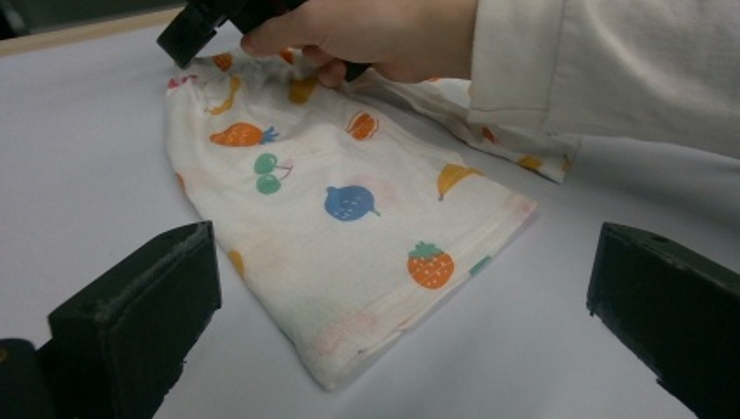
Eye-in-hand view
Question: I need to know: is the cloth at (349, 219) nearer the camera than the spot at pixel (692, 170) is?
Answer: yep

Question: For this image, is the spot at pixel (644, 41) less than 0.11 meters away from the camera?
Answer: nope

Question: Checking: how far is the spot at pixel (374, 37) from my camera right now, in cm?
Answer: roughly 23.4 centimeters

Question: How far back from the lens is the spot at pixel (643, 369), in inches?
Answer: roughly 6.3 inches

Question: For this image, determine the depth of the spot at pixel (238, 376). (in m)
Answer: roughly 0.143 meters

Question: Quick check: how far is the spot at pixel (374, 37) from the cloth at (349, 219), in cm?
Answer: roughly 11.7 centimeters

